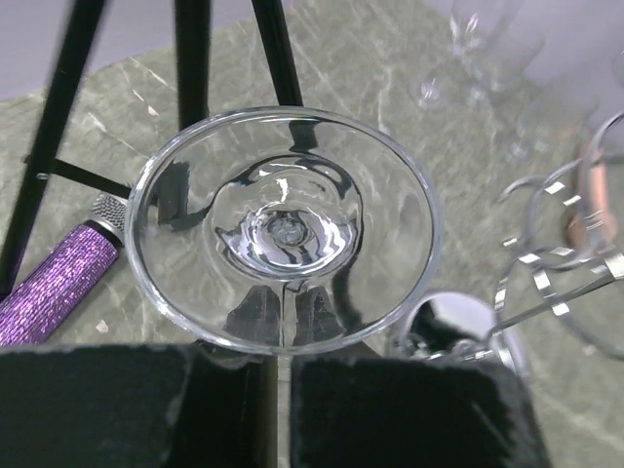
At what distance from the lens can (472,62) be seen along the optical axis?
23.90 inches

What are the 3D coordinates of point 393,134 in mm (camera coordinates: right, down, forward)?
(114, -141, 524)

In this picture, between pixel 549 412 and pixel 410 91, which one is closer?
pixel 549 412

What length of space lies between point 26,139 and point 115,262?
0.168 metres

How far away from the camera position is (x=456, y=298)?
1.316ft

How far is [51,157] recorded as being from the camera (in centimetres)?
20.7

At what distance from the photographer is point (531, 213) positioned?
516mm

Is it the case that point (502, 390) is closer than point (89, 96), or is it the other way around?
point (502, 390)

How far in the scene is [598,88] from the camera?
66.7 cm

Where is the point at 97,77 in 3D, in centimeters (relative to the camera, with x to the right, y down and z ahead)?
(-25.1, -18.7, 44.4)

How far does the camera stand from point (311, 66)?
1.814 ft

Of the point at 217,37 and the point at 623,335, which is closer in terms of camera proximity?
the point at 623,335

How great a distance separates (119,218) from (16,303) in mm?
94

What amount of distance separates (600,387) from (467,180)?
0.280m

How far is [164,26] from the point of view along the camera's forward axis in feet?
1.597

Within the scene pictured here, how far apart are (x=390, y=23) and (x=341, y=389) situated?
76.2cm

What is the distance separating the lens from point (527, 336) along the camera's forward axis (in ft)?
1.359

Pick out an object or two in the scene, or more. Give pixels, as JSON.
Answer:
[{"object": "wine glass", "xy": [284, 229]}]
